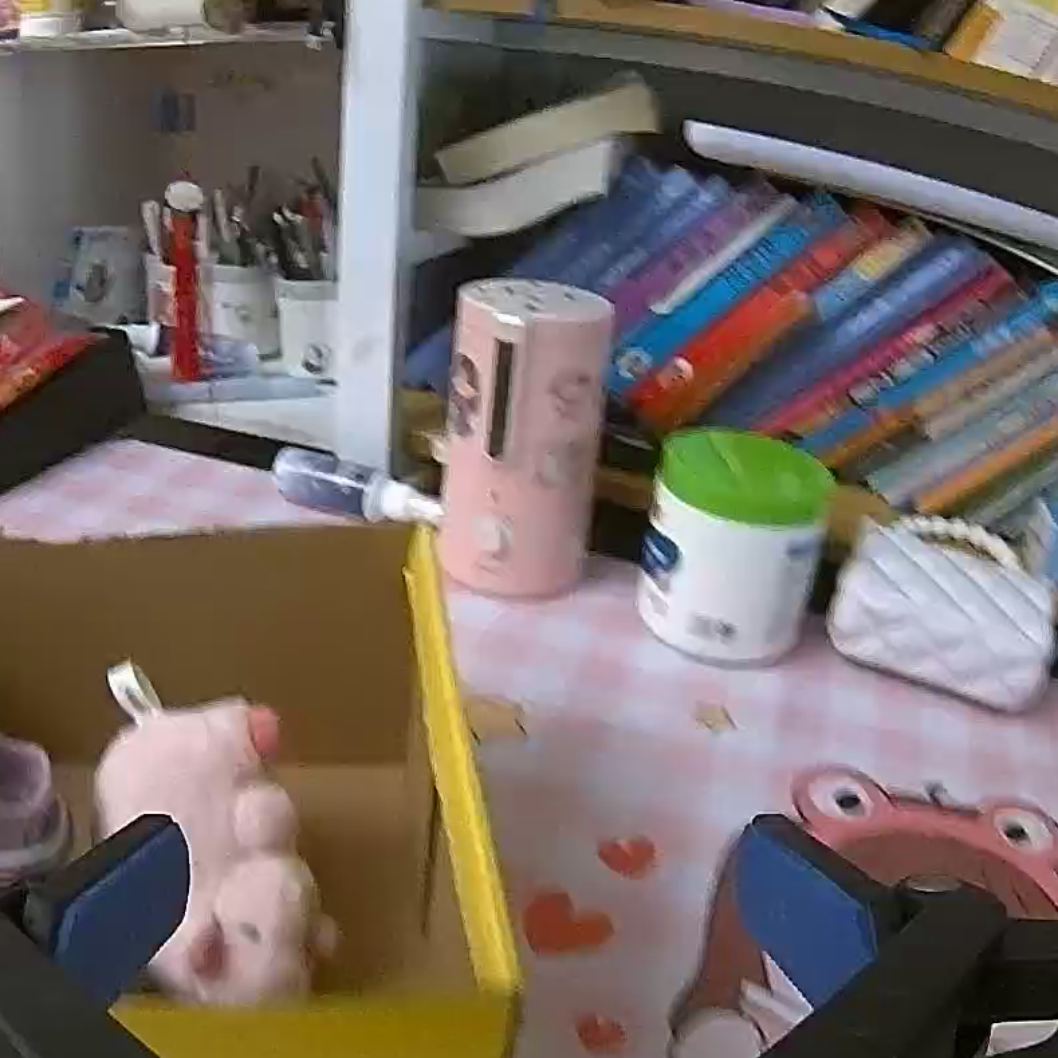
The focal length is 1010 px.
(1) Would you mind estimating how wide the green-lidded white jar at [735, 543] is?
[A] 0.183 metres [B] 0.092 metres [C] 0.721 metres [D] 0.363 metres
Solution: [B] 0.092 metres
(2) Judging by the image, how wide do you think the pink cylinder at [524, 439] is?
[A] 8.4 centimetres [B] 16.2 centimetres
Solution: [A] 8.4 centimetres
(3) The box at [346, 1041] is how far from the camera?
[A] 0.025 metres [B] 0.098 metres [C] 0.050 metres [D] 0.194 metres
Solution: [D] 0.194 metres
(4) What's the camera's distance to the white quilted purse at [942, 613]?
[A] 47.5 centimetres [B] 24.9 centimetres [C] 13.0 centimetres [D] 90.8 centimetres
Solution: [A] 47.5 centimetres
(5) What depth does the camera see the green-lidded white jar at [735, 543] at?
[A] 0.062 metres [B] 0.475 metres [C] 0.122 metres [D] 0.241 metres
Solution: [B] 0.475 metres
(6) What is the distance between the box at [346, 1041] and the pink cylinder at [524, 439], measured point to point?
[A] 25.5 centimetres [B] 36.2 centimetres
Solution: [B] 36.2 centimetres
